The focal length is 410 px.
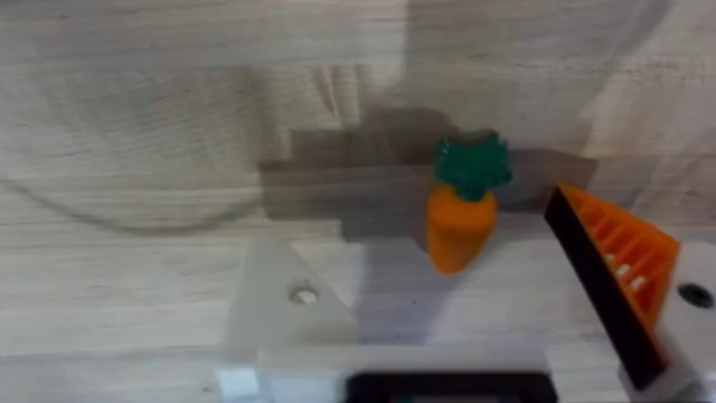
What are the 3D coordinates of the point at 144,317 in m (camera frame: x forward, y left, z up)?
(0.224, 0.116, -0.062)

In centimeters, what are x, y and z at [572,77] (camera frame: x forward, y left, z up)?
(15.8, -8.4, 4.9)

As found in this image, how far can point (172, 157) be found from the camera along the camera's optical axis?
0.171 meters

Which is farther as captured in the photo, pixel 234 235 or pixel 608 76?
pixel 234 235

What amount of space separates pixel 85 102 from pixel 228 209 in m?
0.069

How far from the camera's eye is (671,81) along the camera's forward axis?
0.160 metres

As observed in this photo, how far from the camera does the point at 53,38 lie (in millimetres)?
143

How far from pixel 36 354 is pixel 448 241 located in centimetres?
24.5

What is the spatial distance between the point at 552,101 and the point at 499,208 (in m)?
0.053

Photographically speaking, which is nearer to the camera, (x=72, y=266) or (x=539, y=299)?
(x=72, y=266)

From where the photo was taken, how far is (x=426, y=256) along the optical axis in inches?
8.18

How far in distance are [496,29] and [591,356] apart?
22.2 centimetres

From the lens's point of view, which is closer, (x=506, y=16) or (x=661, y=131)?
(x=506, y=16)

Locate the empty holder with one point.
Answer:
(285, 302)

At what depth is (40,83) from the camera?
0.152m

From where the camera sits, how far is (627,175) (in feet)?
0.604

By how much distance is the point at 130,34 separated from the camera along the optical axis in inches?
5.66

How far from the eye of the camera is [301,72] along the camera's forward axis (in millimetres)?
153
